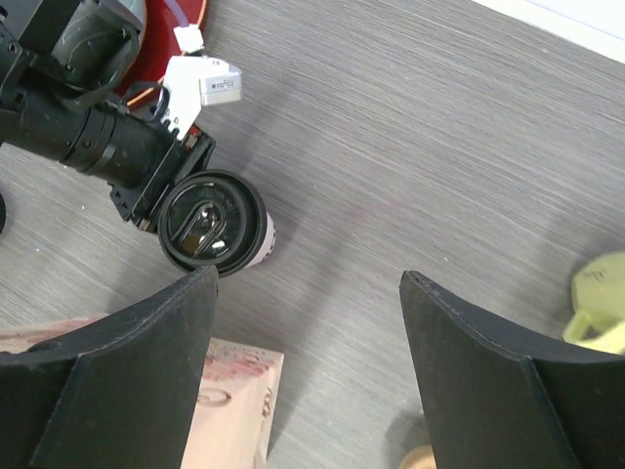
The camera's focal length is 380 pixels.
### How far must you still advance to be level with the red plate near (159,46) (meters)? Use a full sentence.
Looking down the gripper's axis, the fingertips are behind the red plate near (159,46) by 0.371 m.

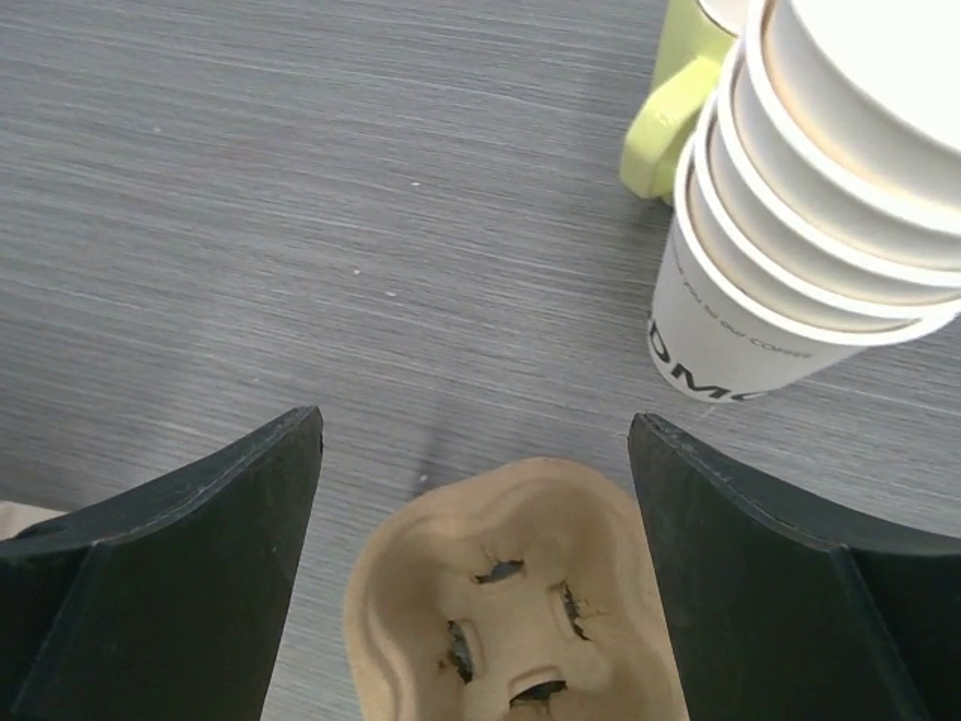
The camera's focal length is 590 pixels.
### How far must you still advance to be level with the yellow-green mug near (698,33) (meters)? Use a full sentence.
Looking down the gripper's axis, the fingertips are behind the yellow-green mug near (698,33) by 0.129 m.

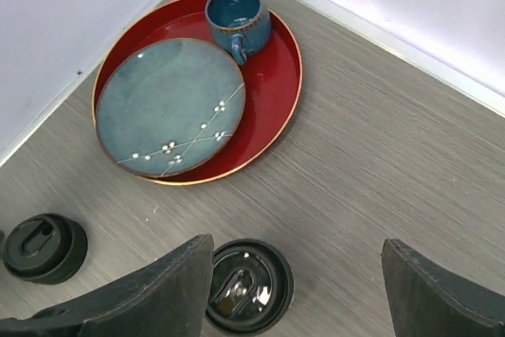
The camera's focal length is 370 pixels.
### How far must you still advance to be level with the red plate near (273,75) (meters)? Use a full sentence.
Looking down the gripper's axis, the fingertips are behind the red plate near (273,75) by 0.391 m.

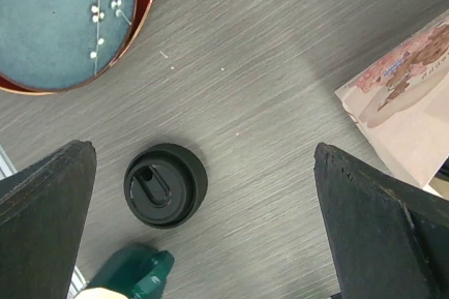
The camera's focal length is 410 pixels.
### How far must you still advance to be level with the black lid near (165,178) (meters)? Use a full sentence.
Looking down the gripper's axis, the fingertips are behind the black lid near (165,178) by 0.128 m.

